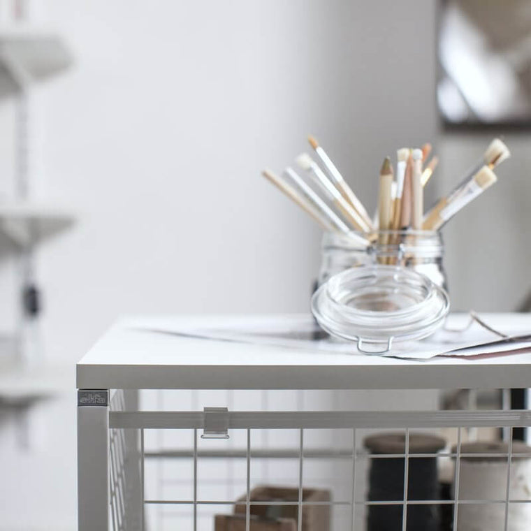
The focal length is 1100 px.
Measured point to point, the glass jar at (386, 253) and the small metal clip at (374, 343) are 10 cm apart.
Depth-wise, the glass jar lid at (380, 307) exceeds the white metal bracket at (216, 423) by 12 cm.
In camera coordinates, the small metal clip at (374, 343) has a depth of 83 cm.
The distance from the camera to the glass jar is 91 cm.
By my estimate, the point at (441, 418) is 77 cm from the camera.
The depth of the point at (388, 258) is 91 cm.
